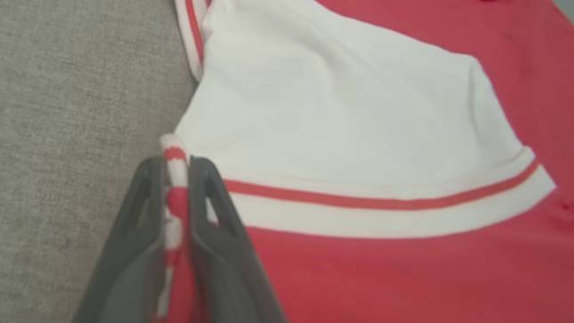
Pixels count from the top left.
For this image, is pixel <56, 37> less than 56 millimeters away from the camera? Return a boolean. false
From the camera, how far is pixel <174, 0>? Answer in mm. 169 millimeters
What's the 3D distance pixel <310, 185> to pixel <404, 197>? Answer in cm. 3.4 centimeters
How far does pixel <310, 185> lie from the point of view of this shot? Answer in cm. 14.0 centimeters
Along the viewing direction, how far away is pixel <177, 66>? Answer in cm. 15.0 centimeters
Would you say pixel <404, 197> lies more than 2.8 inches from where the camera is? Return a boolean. true
